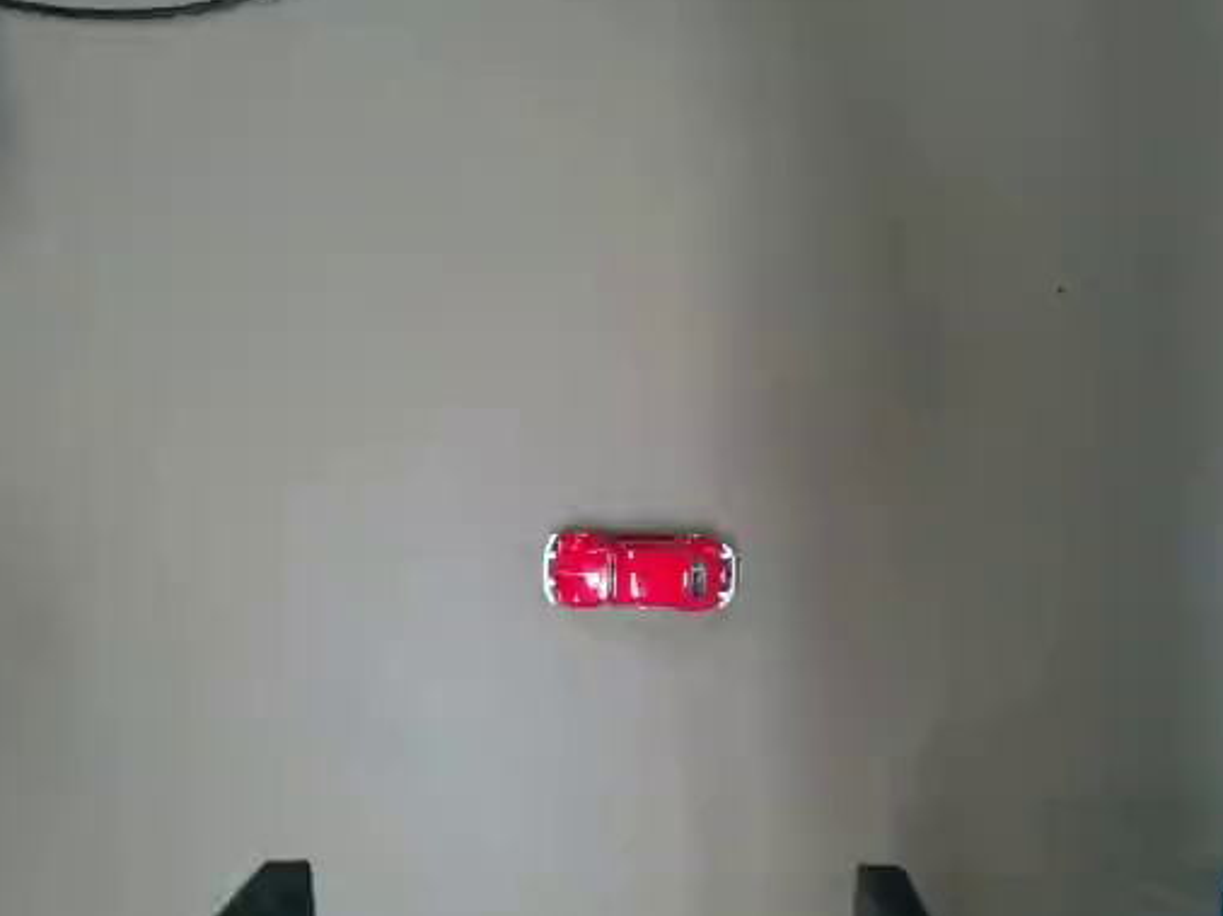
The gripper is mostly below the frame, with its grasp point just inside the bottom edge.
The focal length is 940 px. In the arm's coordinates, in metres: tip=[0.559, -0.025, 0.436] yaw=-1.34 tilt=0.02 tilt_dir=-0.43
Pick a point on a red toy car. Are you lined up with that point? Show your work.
Red toy car: pixel (595, 569)
Going straight down, the gripper lands at: (630, 584)
Gap right in the picture ≈ -0.020 m
Gap up in the picture ≈ 0.010 m
Picture right, in the arm's axes = (cos(yaw), sin(yaw)) = (cos(-1.34), sin(-1.34)) = (0.229, -0.973)
Picture up, in the arm's axes = (-sin(yaw), cos(yaw)) = (0.973, 0.229)
Move = gap right * picture right + gap up * picture up = -0.020 * (0.229, -0.973) + 0.010 * (0.973, 0.229) = (0.005, 0.022) m
Target = tip + move = (0.559, -0.025) + (0.005, 0.022) = (0.564, -0.003) m
Length of the move = sqrt(0.005^2 + 0.022^2) = 0.023 m
Lined up (within 0.02 m)? 0.023 >= 0.02, so no
